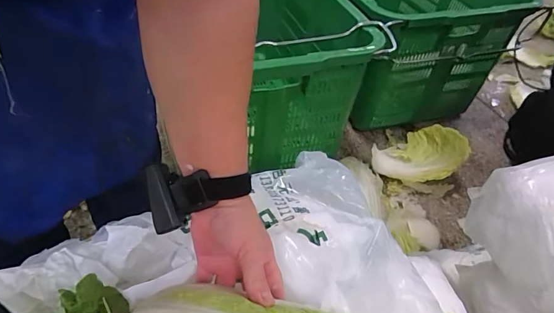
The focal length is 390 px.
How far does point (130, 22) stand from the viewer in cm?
46.6

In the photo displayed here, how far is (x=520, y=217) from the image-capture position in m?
0.481

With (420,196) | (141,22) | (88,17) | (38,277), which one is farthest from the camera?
(420,196)

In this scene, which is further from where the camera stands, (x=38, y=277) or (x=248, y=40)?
(x=38, y=277)

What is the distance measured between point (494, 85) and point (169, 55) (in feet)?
4.975

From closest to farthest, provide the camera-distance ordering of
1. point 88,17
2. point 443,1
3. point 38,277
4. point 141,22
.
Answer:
point 141,22 < point 38,277 < point 88,17 < point 443,1

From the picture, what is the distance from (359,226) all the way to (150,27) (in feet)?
1.008

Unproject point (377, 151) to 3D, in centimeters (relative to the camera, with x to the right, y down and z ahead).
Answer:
(28.0, -1.3, 111.6)

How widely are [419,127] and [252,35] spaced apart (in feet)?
2.822

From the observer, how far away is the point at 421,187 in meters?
1.014

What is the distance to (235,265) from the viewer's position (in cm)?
40.1

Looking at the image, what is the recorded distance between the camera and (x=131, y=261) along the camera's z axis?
45.2cm

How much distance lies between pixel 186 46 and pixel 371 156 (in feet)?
2.851

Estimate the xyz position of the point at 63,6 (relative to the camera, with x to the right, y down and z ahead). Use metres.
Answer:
(-0.217, -0.152, 0.397)

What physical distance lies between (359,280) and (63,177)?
0.405 m

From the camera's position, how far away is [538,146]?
1.120 meters

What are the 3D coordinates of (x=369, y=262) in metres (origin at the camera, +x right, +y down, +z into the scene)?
(0.102, 0.117, 0.434)

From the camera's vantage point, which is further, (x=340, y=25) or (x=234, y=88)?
(x=340, y=25)

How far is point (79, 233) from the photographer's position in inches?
33.08

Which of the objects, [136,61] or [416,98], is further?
[416,98]

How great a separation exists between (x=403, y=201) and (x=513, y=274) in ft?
1.681

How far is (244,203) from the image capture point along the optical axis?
375 mm

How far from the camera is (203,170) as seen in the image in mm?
357
